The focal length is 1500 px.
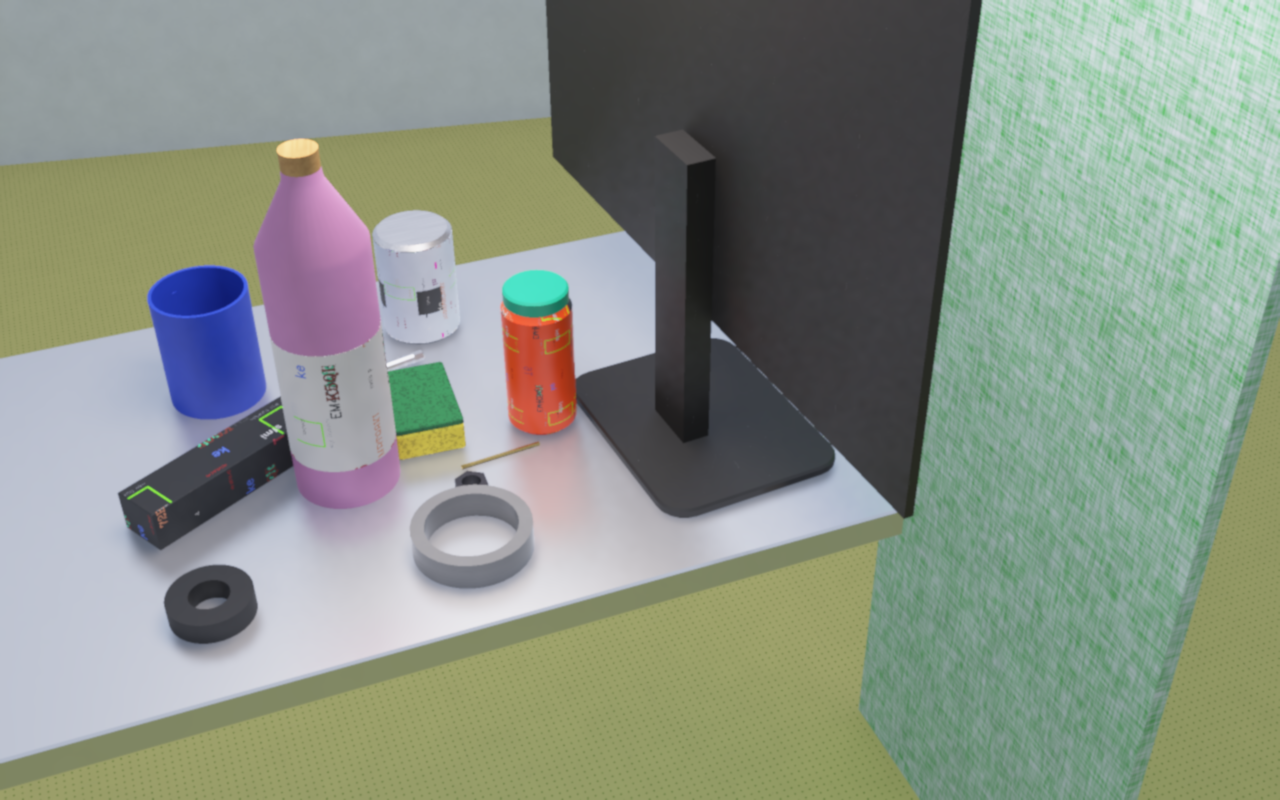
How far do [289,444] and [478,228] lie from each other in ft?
7.349

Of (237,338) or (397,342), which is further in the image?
(397,342)

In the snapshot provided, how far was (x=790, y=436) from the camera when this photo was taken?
1.311m

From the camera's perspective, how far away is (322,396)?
46.56 inches

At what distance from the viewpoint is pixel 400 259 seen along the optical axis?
1.388 m

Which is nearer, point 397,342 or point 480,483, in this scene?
point 480,483

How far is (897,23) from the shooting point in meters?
0.889

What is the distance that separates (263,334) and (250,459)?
243mm

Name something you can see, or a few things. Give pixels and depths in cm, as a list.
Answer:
- jar (538, 351): 127.1 cm

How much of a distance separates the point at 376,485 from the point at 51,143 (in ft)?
9.417

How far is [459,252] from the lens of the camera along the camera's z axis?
339.2cm

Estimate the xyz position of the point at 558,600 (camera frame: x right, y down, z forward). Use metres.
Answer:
(-0.063, 0.156, 1.163)

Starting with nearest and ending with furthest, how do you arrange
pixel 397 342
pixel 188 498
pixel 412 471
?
pixel 188 498 < pixel 412 471 < pixel 397 342

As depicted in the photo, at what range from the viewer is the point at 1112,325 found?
1.467 meters

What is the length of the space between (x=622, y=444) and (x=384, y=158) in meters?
2.620

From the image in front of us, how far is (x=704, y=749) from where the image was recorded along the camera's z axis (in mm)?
2230

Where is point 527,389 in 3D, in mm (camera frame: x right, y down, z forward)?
(-97, -9, 1296)

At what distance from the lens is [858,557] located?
2.566 metres
